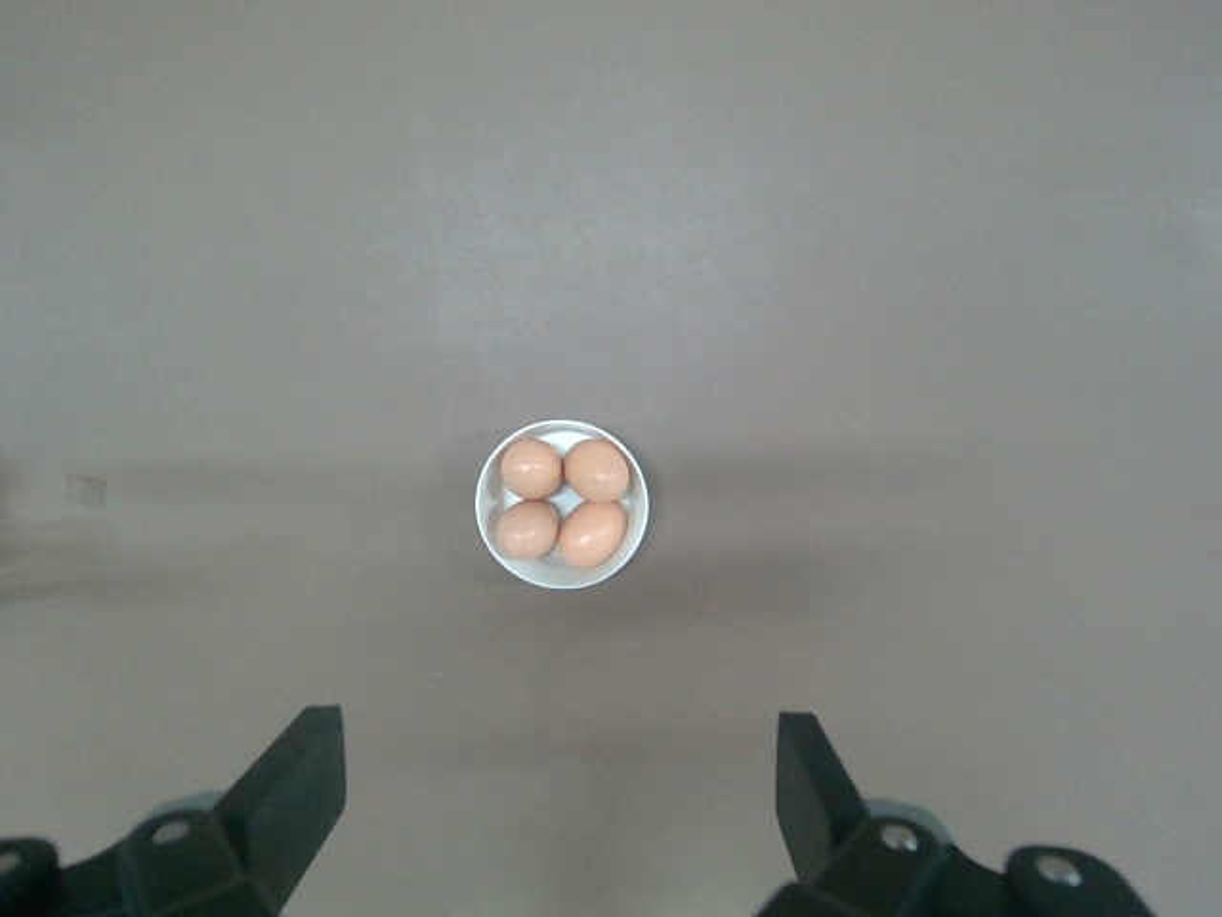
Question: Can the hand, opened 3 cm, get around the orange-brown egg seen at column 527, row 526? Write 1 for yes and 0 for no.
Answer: 0

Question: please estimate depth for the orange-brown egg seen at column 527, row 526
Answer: Approximately 50.6 cm

